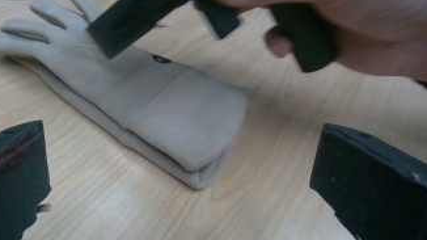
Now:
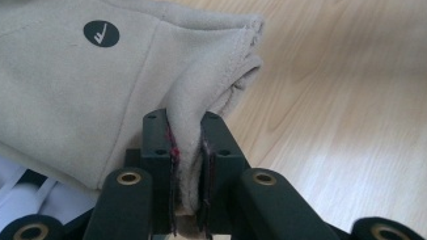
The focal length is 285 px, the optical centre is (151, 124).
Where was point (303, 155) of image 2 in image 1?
out of view
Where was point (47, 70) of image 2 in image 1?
out of view
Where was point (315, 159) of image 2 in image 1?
out of view
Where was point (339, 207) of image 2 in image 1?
out of view
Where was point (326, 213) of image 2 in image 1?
out of view
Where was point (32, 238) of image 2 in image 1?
on the gripper
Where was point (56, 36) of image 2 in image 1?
out of view
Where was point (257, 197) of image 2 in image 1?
on the gripper
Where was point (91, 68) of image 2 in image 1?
out of view
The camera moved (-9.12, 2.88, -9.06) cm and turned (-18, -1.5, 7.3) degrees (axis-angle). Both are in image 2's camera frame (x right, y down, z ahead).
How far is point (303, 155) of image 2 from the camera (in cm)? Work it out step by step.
Same point in image 1: out of view, so can't triangulate
Depth by eye ~ 22.2 cm
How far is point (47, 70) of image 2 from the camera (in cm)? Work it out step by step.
Same point in image 1: out of view, so can't triangulate
Depth by eye ~ 13.7 cm
